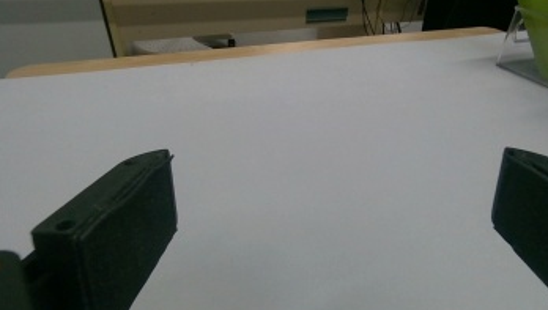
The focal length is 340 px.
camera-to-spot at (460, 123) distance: 30 cm
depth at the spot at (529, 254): 8 cm
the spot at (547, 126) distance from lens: 30 cm
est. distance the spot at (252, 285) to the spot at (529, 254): 12 cm
